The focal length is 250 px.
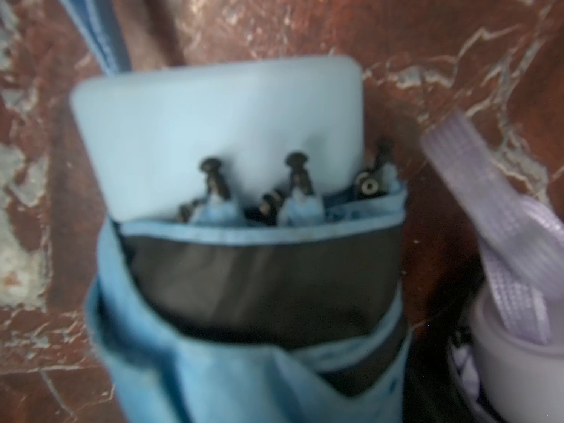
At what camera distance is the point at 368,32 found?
0.06 metres

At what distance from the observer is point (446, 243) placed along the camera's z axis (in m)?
0.09

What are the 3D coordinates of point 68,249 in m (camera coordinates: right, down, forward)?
(-0.066, 0.011, 0.084)

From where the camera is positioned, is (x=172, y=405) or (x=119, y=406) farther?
(x=119, y=406)

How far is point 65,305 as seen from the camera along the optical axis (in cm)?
9.2

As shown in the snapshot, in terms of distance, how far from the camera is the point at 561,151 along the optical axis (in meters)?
0.07

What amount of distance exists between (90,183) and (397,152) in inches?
3.52

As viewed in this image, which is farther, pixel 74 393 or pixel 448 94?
pixel 74 393

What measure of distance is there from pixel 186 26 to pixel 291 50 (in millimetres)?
26

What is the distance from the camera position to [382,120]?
70 mm

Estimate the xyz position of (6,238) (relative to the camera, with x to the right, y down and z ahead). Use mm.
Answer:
(-82, 8, 83)

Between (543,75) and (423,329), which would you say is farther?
(423,329)

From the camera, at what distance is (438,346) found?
0.337ft

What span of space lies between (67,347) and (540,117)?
173 millimetres

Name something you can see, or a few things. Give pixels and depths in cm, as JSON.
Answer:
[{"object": "lilac umbrella", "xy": [551, 354], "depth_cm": 5.0}]

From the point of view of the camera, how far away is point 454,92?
6.7cm

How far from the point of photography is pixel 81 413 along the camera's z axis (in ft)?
0.37
